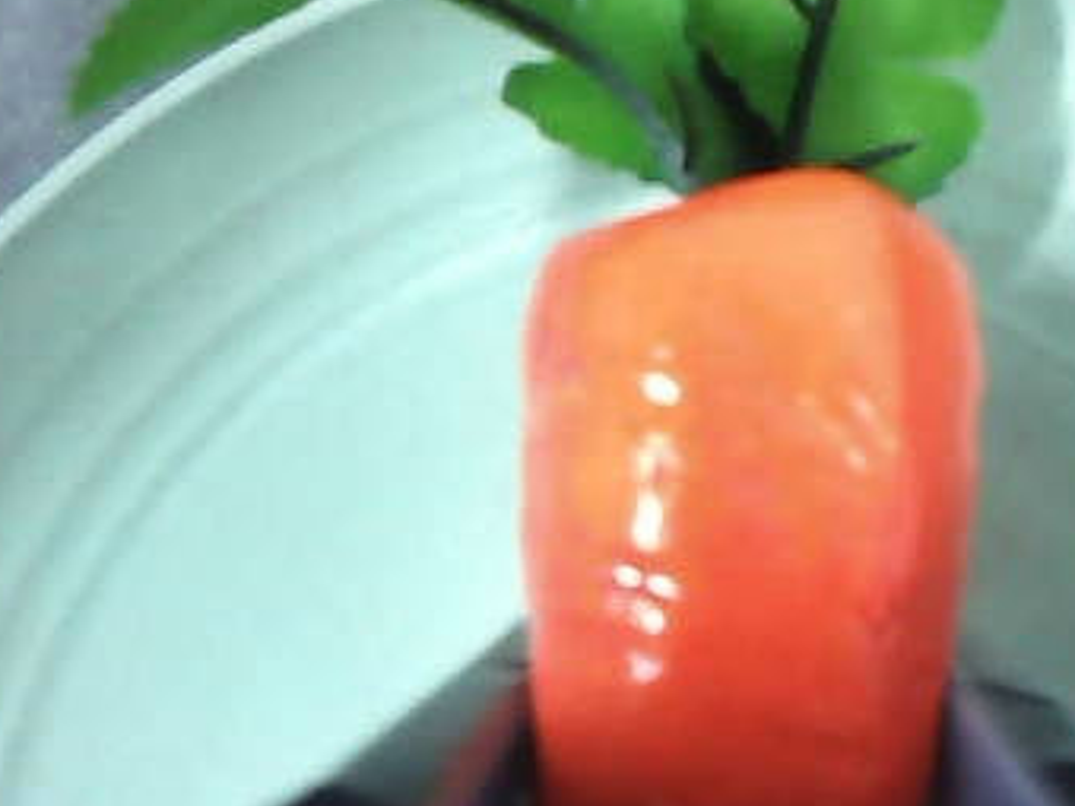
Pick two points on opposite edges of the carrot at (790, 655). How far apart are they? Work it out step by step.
Actual size ≈ 3.2 cm
Edges: (534, 655), (949, 655)
Size in pixels = 949 − 534 = 415 px
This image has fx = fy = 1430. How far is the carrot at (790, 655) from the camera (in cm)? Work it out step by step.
Distance = focal length × actual size / size in pixels = 1430 × 3.2 / 415 = 11.0 cm
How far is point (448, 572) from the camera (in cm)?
16.3
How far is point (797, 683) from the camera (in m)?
0.10
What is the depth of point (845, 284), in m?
0.11
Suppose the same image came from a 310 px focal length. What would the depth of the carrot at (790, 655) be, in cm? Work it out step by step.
Distance = focal length × actual size / size in pixels = 310 × 3.2 / 415 = 2.4 cm
